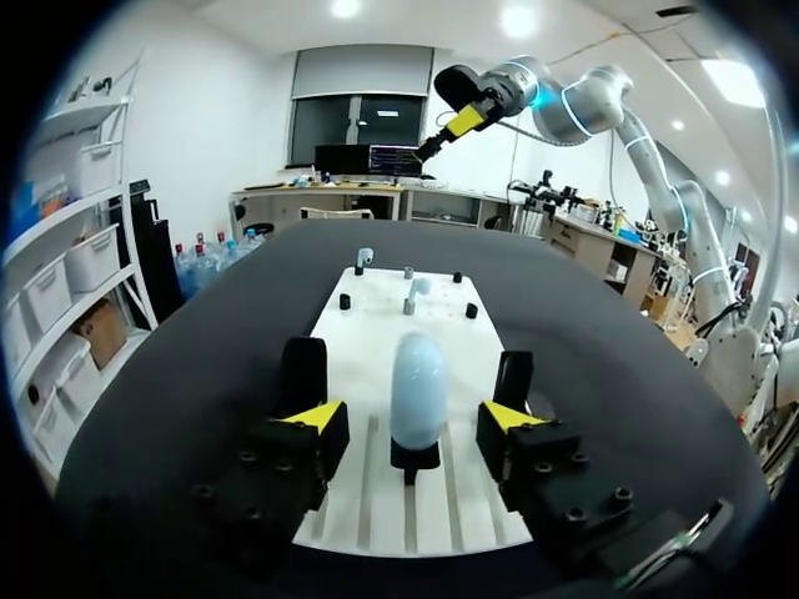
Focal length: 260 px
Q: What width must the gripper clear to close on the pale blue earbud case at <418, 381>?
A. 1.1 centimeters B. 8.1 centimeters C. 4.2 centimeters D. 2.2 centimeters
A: D. 2.2 centimeters
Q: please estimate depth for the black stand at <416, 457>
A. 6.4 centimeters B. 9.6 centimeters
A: B. 9.6 centimeters
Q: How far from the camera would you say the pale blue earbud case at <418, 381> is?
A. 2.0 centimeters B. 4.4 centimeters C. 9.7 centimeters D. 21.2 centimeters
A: C. 9.7 centimeters
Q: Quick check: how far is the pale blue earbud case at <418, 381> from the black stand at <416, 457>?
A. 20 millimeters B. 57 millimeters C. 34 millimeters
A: C. 34 millimeters
